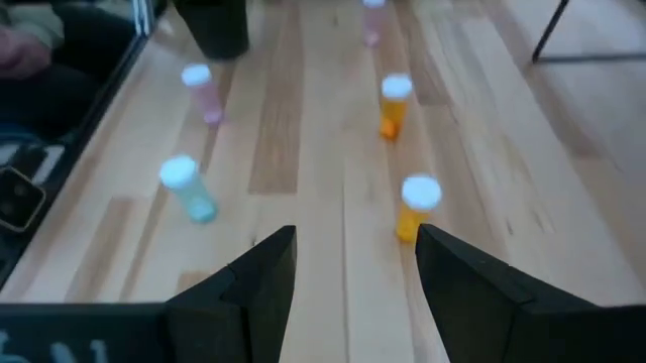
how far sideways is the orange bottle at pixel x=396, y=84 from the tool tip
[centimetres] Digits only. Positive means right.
5.0

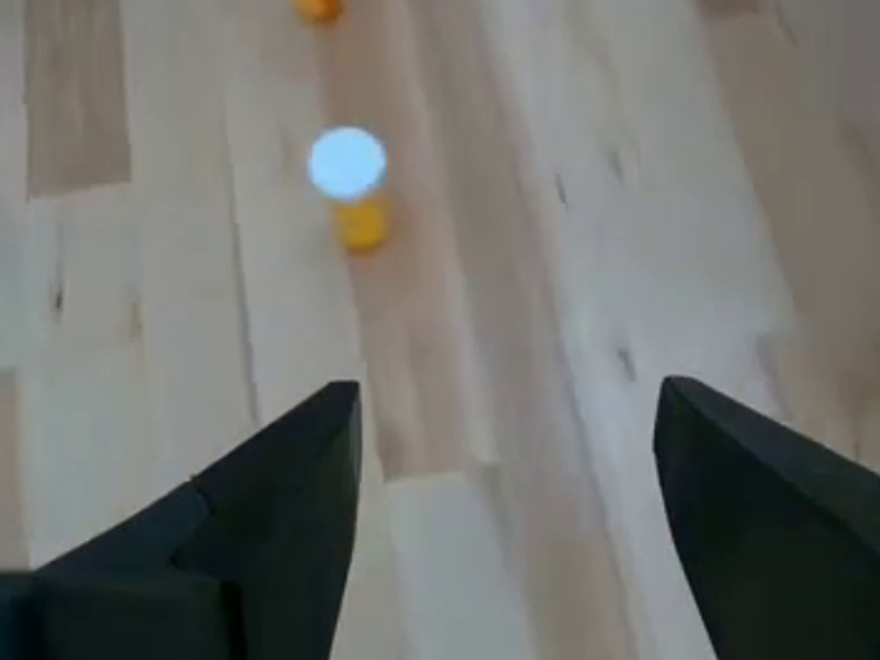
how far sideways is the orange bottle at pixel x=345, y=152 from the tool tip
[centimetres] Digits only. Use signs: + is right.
-4.4

